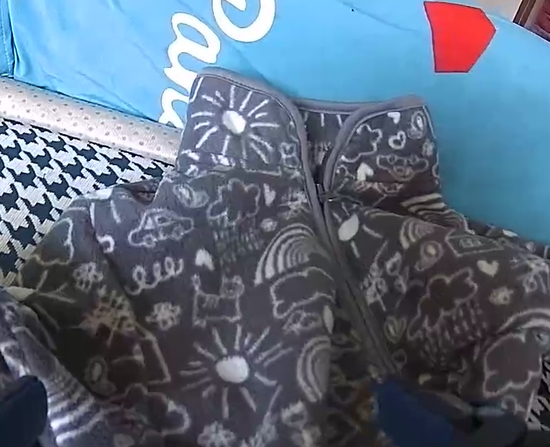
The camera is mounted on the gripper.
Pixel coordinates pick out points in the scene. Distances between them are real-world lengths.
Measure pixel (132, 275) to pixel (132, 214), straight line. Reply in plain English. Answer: Just about 1.3 in.
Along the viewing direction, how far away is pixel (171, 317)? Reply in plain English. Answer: Looks like 9.7 in.
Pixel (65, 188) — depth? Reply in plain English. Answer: Roughly 12.1 in from the viewpoint.
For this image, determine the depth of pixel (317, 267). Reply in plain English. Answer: It's about 10.7 in away.
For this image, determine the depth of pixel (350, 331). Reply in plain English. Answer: 10.7 in, roughly.
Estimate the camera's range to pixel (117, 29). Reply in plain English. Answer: Around 13.5 in.
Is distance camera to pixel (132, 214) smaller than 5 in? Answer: no
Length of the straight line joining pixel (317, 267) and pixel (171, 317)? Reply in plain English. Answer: I'd say 3.2 in.
